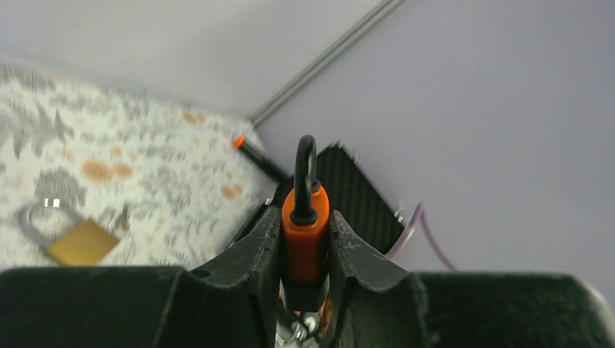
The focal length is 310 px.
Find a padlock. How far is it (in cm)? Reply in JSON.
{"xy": [86, 243], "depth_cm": 38.0}
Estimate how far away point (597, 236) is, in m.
0.62
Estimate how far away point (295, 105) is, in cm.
92.5
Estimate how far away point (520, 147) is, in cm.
67.8
